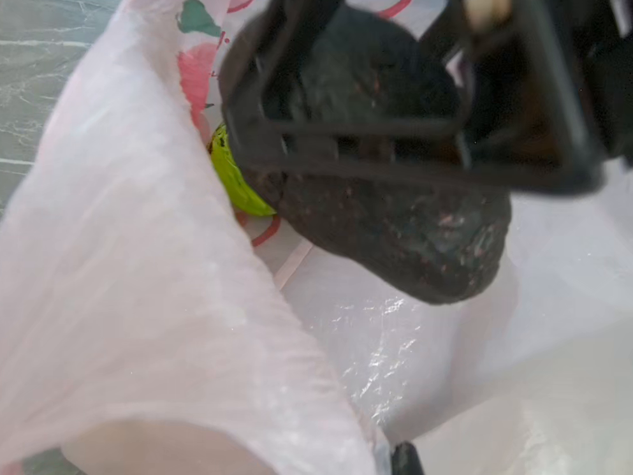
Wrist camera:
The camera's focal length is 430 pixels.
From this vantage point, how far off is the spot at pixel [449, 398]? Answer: About 10.9 in.
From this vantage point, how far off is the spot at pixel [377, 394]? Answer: About 11.0 in.
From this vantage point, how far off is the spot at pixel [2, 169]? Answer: About 14.7 in.
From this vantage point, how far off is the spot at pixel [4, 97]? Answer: About 16.0 in.
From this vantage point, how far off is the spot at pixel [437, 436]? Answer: About 9.9 in.
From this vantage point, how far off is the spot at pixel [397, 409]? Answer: About 10.8 in.
